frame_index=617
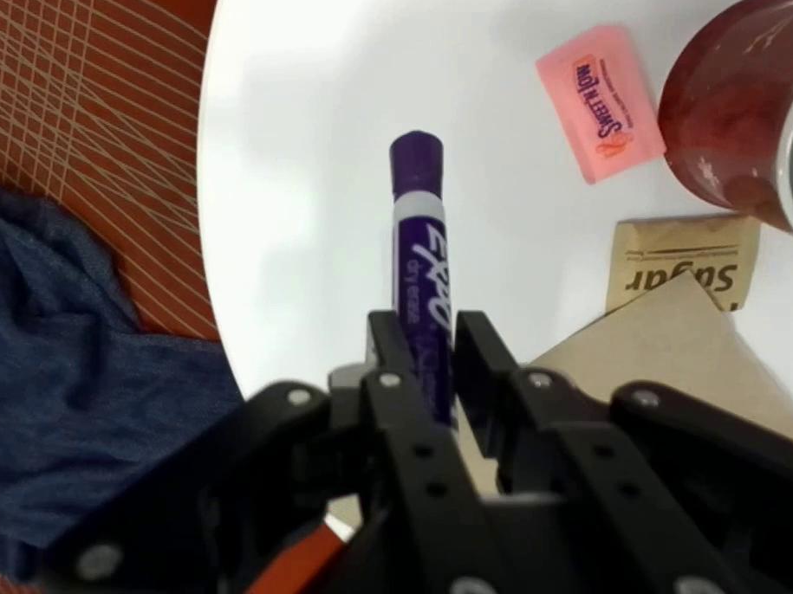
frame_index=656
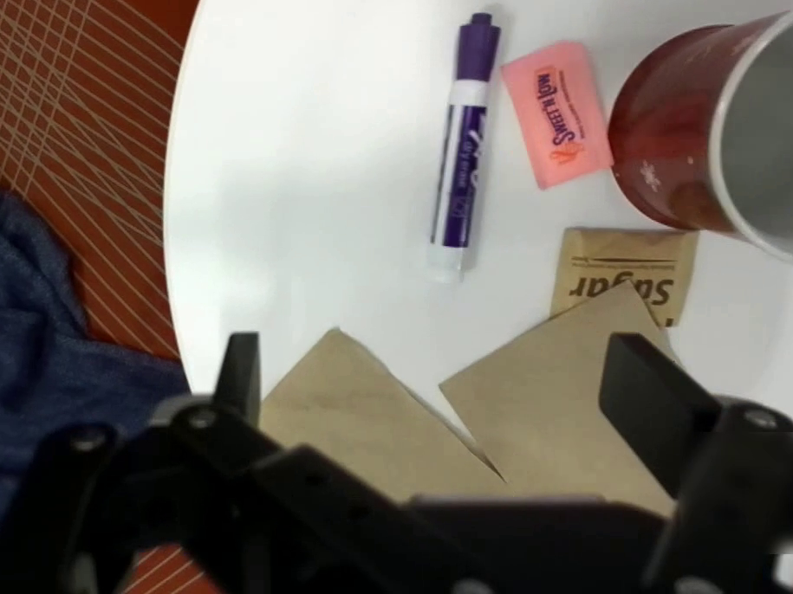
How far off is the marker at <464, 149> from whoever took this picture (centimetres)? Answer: It's roughly 30.1 cm from the lens.
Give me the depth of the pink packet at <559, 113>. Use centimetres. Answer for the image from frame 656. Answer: Somewhere near 29.7 cm.
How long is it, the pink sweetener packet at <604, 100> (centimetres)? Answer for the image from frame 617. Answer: It's about 6.3 cm long.
